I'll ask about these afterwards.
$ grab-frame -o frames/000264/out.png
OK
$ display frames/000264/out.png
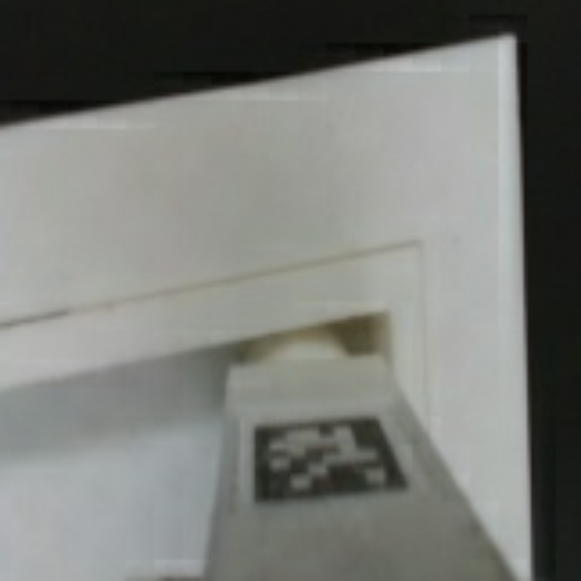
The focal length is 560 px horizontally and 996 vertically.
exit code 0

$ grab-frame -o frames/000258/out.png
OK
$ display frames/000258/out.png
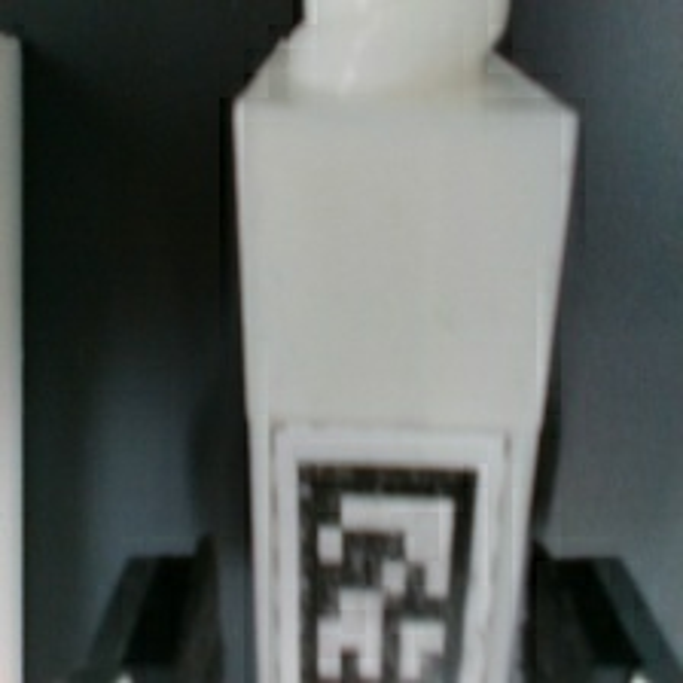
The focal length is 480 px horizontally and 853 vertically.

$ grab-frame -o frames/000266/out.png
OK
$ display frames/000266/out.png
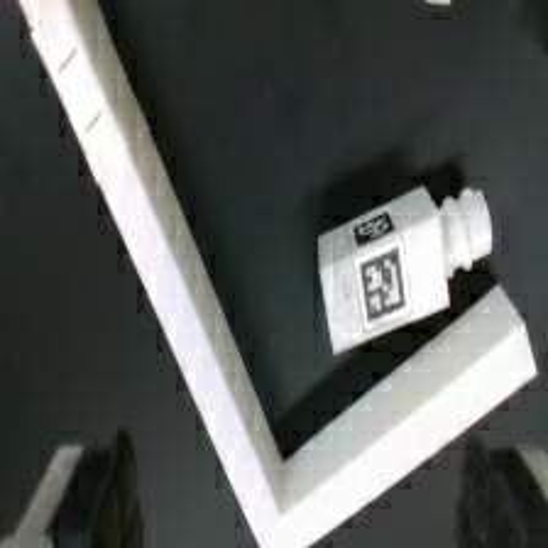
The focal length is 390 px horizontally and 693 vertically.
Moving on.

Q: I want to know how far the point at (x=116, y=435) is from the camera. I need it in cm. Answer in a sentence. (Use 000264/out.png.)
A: It's 14.0 cm away.
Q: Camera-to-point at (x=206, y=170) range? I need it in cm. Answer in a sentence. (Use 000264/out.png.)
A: It's roughly 11.0 cm from the lens.
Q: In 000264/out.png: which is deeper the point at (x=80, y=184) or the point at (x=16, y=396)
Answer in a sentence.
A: I think the point at (x=16, y=396).
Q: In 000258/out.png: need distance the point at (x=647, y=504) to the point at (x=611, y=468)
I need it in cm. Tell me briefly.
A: Approximately 1.1 cm.
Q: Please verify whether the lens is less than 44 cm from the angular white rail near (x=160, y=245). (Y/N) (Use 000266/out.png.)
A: Y
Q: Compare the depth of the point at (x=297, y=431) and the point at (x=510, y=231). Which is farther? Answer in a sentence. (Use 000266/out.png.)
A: I'd go with the point at (x=297, y=431).
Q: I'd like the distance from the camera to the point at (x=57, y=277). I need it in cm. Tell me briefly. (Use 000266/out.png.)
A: Close to 24.9 cm.
